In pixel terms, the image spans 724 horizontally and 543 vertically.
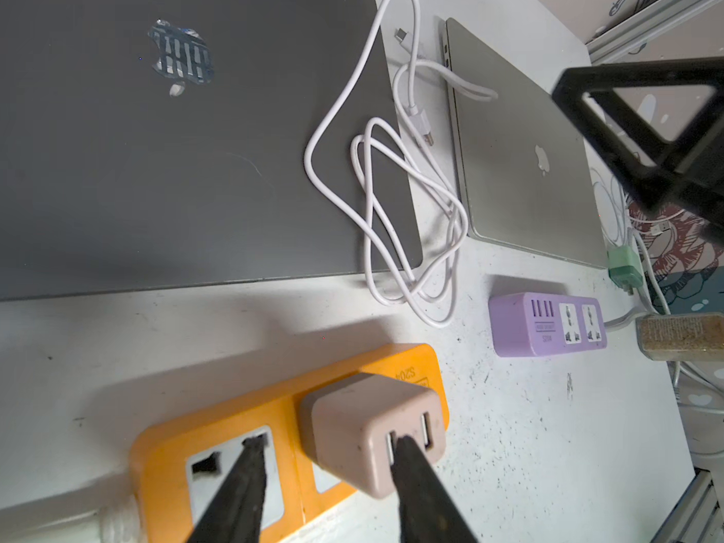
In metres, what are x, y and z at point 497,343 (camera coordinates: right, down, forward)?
(0.111, 0.056, 0.306)

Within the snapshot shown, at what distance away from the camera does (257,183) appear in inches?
6.88

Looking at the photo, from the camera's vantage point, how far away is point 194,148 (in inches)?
6.14

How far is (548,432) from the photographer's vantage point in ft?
1.113

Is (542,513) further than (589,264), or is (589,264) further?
(589,264)

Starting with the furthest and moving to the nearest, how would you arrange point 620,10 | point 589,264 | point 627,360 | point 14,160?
point 620,10, point 627,360, point 589,264, point 14,160

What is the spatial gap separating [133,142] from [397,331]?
7.11 inches

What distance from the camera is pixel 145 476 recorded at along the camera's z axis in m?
0.107

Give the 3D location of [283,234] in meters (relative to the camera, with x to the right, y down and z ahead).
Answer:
(-0.043, -0.019, 0.180)

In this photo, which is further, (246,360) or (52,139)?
(246,360)

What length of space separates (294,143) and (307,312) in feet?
0.300

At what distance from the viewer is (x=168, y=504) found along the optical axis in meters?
0.109

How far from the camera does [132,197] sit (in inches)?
5.35

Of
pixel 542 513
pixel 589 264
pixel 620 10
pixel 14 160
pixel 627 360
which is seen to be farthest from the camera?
pixel 620 10

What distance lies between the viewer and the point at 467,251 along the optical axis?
0.307 m

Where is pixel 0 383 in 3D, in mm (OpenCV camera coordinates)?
(-126, 37, 110)

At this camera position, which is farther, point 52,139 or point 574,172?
point 574,172

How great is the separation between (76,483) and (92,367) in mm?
38

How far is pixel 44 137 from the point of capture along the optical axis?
119mm

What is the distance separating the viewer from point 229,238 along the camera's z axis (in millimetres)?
160

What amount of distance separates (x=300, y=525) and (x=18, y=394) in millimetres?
114

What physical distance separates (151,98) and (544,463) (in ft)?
1.272

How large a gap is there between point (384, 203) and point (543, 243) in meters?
0.224
